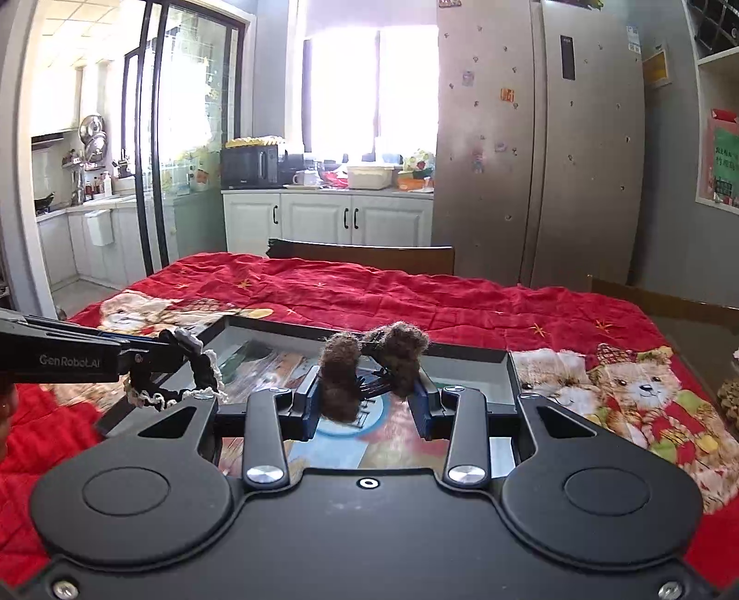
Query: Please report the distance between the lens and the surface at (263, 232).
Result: 204.4 centimetres
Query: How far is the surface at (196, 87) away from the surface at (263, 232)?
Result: 113.1 centimetres
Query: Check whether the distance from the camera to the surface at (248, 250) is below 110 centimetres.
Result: nope
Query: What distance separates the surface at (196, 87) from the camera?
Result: 178.3 centimetres
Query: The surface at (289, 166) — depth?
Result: 199.5 centimetres
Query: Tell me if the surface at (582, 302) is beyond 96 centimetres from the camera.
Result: nope
